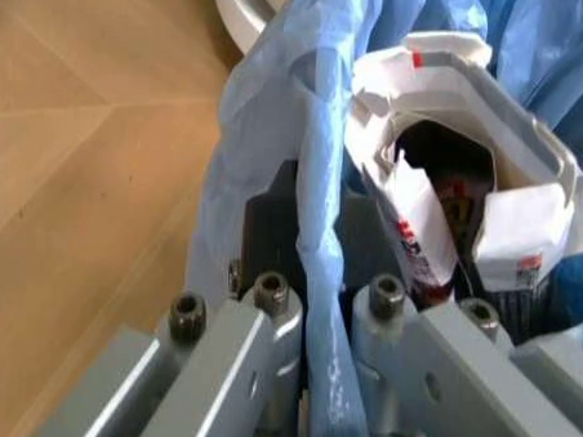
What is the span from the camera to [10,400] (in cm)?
39.2

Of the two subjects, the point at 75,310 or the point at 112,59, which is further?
the point at 112,59

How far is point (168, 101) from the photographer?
561mm

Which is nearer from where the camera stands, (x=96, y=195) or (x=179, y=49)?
(x=96, y=195)

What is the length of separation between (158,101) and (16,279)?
23.7cm

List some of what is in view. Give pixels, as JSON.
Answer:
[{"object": "light-blue bag", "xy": [306, 170]}, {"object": "torn white carton", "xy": [461, 177]}]

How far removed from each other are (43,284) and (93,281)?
0.167ft

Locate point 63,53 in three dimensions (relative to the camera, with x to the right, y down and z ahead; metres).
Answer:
(-0.317, -0.172, 0.556)

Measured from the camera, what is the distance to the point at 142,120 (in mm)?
540

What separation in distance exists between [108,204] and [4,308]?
13.2cm

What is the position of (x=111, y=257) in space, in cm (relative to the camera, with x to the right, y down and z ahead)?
(-20.3, 3.2, 46.3)

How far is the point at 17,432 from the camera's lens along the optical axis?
15.11 inches

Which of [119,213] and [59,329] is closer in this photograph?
[59,329]

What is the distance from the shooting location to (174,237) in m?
0.489

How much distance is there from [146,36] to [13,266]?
0.986ft

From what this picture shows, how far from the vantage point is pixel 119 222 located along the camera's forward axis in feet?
1.576

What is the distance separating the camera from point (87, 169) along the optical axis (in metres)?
0.497

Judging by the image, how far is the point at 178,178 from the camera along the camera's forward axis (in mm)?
519
